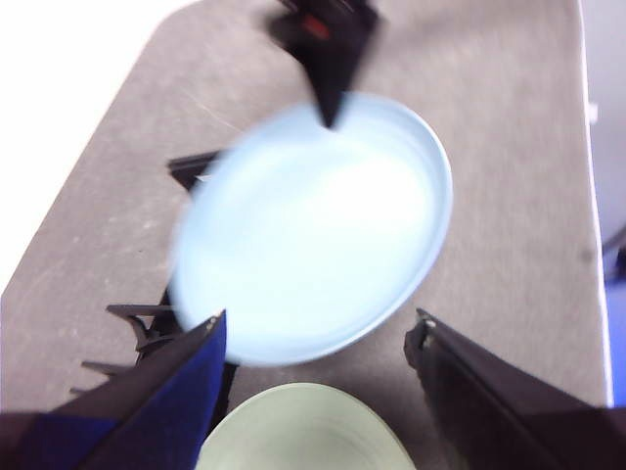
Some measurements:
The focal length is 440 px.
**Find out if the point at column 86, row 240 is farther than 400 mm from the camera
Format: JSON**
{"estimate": true}

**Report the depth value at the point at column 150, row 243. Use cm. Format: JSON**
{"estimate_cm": 57.0}

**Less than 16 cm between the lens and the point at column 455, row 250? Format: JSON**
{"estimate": false}

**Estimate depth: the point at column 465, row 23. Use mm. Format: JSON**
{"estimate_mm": 495}

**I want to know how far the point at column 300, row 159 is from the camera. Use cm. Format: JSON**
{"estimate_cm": 34.2}

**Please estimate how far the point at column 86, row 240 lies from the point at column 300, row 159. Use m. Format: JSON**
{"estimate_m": 0.448}

